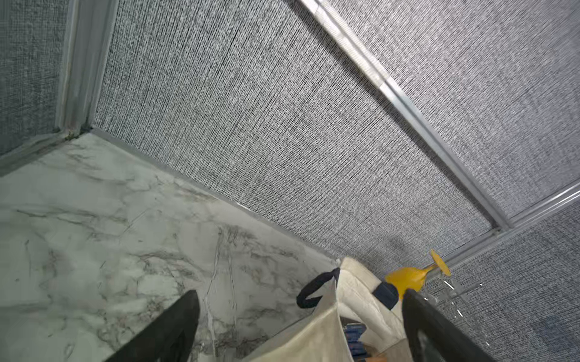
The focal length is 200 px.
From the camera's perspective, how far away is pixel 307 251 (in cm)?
65.7

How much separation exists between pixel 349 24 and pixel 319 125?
0.193 metres

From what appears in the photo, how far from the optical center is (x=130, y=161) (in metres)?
0.460

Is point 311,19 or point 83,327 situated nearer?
point 83,327

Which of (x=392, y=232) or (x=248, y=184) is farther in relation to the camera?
(x=392, y=232)

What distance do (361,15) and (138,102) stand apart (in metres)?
0.492

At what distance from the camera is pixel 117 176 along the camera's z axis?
419mm

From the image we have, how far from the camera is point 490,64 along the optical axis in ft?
1.449

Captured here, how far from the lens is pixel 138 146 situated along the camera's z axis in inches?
19.65

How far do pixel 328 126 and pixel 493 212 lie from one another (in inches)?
24.63

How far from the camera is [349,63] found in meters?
0.429

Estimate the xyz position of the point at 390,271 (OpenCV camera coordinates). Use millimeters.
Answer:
(391, 338, 830)

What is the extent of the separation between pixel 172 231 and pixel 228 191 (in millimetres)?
193

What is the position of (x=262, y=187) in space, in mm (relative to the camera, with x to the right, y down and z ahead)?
(-97, 11, 590)

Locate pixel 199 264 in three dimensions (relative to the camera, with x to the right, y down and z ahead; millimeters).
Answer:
(-194, 153, 410)

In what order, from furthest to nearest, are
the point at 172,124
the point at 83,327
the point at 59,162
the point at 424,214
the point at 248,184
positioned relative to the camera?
the point at 424,214
the point at 248,184
the point at 172,124
the point at 59,162
the point at 83,327

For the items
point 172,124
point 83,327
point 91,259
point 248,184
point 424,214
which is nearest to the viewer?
point 83,327

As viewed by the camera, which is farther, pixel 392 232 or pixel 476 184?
pixel 392 232

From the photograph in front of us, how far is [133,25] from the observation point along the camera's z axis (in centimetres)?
36.8

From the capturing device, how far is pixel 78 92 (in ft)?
1.323

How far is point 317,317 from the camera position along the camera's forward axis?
0.728 ft

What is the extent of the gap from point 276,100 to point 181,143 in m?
0.261

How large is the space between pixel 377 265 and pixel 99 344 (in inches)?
31.74
